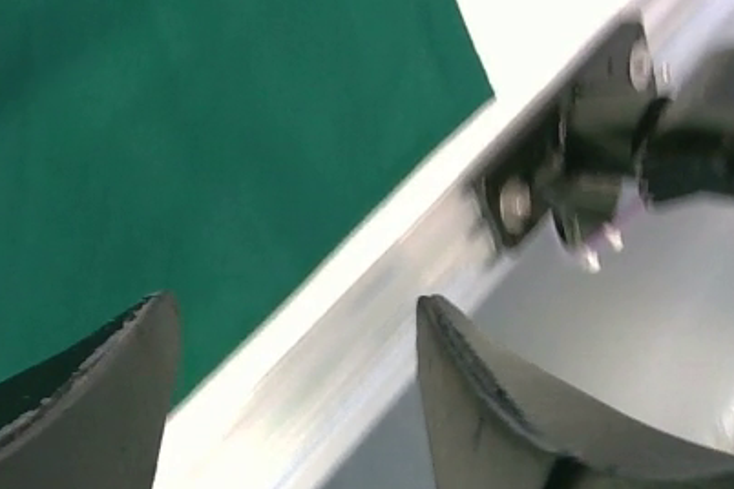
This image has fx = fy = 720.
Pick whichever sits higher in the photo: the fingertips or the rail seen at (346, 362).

the fingertips

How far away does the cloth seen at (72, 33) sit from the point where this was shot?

roughly 28 cm

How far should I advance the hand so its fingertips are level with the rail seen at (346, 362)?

roughly 12 cm

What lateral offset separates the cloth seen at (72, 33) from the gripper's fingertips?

10 cm to the left

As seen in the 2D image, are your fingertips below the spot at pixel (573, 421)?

no

